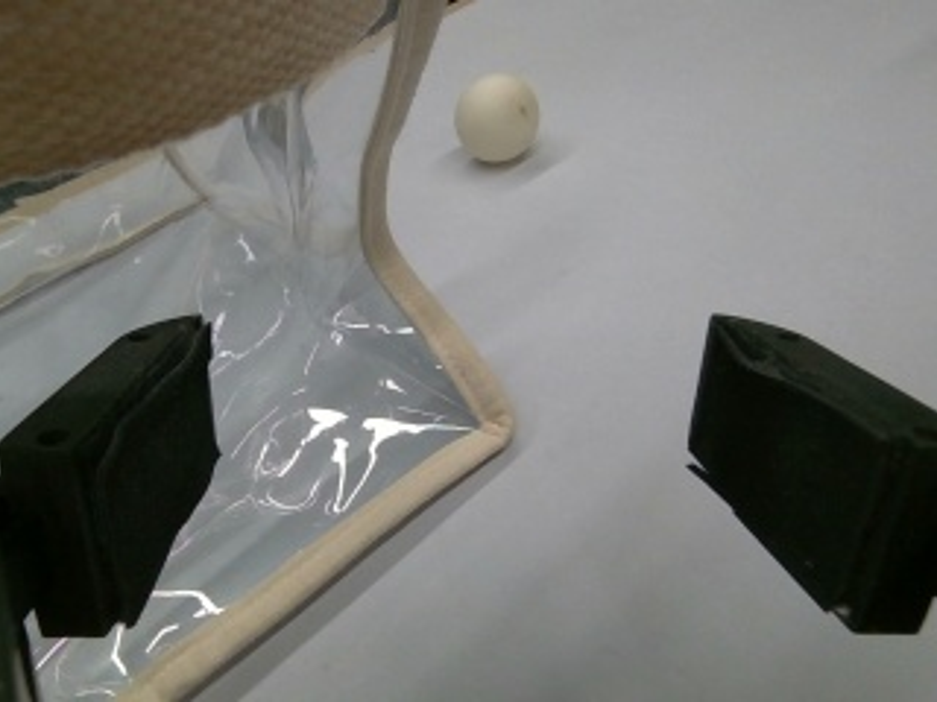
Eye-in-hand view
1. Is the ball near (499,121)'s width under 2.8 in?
yes
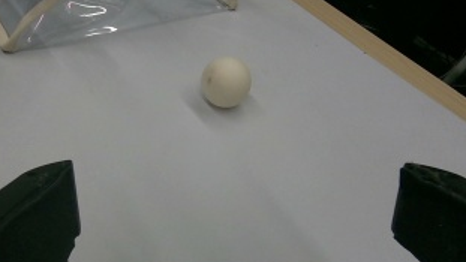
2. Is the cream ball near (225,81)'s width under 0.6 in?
no
